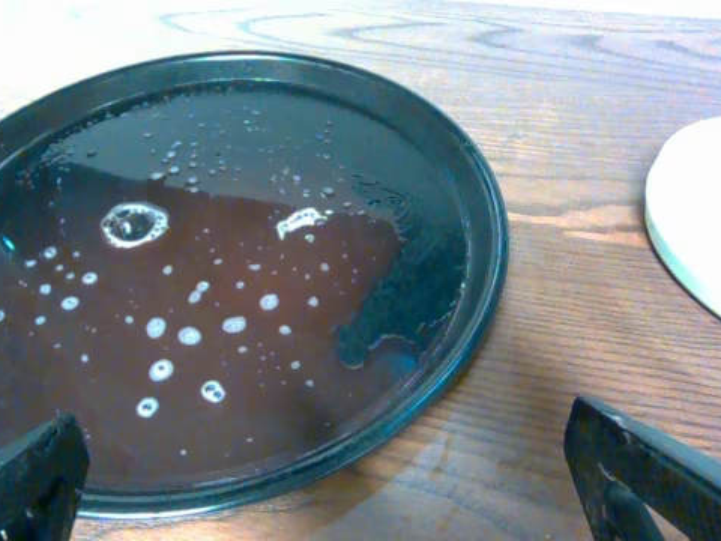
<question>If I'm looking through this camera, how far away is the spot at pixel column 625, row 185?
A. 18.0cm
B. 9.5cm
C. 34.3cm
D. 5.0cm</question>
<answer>C</answer>
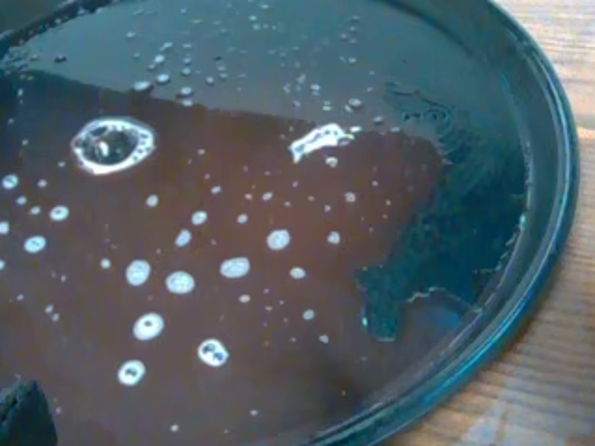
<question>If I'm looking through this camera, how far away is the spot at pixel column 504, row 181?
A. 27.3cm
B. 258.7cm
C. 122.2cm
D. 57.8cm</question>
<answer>A</answer>
